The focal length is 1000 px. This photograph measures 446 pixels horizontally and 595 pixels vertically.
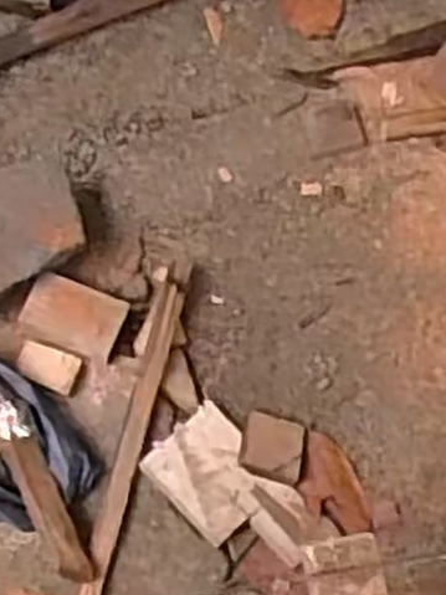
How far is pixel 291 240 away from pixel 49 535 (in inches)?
15.62

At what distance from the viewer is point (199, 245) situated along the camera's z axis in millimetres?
1056

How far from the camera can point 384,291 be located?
1055 millimetres

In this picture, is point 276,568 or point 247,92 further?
point 247,92

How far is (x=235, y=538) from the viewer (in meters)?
0.97

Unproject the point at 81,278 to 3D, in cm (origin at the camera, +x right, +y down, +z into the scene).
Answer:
(-14.9, -1.9, 104.4)

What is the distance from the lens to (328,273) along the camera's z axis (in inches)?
41.68

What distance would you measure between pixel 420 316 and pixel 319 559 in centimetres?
63.3

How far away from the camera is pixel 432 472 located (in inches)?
39.80

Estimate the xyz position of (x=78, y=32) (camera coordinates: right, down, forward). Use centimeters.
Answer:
(-15.6, -28.4, 109.3)

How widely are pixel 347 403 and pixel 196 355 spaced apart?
16.1 centimetres

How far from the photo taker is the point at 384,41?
1.11 m

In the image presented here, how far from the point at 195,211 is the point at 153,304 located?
11.5 cm

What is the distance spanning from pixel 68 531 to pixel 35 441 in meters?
0.09

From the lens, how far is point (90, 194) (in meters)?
1.07

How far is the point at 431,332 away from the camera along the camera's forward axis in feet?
3.43

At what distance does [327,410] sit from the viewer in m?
1.02

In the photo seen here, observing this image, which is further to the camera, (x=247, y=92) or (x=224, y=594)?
(x=247, y=92)

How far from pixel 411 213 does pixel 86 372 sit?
0.38m

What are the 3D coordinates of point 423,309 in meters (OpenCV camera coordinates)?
(0.206, 0.014, 1.049)

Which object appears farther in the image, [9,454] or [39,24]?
[39,24]
